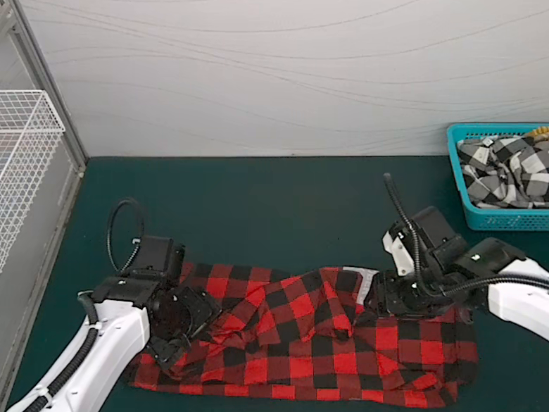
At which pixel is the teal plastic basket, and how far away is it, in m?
(539, 177), 1.066 m
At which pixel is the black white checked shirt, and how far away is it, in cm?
(501, 171), 111.6 cm
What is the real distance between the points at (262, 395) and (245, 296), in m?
0.186
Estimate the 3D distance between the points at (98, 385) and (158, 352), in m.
0.272
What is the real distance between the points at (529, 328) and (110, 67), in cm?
92.7
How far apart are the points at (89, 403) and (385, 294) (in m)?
0.419
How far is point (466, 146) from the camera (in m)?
1.174
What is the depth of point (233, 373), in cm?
88.7
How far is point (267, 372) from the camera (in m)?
0.880
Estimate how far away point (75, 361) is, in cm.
50.1
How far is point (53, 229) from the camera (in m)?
1.172
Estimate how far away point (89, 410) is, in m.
0.482
